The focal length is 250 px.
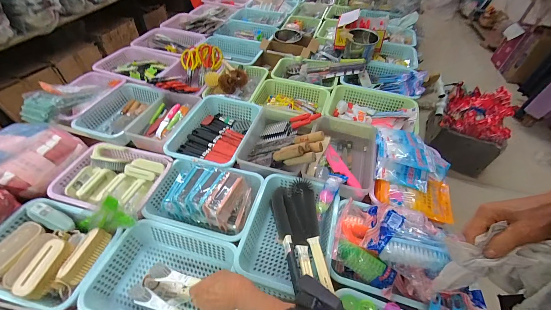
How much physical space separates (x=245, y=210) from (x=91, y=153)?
1.865 ft

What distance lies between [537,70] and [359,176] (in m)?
2.103

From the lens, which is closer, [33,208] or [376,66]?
[33,208]

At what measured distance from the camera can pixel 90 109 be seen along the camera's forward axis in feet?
3.194

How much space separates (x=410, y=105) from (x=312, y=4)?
1212 mm

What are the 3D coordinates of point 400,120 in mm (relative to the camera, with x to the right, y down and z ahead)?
(466, -129, 919)

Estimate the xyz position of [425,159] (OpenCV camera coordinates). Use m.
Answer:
(0.443, 0.014, 0.729)

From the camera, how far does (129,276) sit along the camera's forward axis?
63.1 centimetres

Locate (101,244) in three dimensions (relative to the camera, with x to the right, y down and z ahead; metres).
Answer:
(-0.433, 0.224, 0.616)

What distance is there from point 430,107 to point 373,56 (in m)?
0.456

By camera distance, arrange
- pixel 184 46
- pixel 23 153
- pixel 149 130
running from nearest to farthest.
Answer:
pixel 23 153, pixel 149 130, pixel 184 46

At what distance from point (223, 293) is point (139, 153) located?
1.897ft

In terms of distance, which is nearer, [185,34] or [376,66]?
[376,66]

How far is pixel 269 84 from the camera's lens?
3.663ft

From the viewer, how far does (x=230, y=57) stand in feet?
4.778

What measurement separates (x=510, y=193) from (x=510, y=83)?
3.436 feet

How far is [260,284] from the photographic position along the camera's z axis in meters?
0.547

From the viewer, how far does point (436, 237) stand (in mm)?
550

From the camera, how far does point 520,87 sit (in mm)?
1905

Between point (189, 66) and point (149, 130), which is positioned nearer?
point (149, 130)

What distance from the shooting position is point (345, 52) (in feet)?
3.985

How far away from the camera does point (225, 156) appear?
0.879 metres

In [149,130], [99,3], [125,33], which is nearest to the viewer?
[149,130]
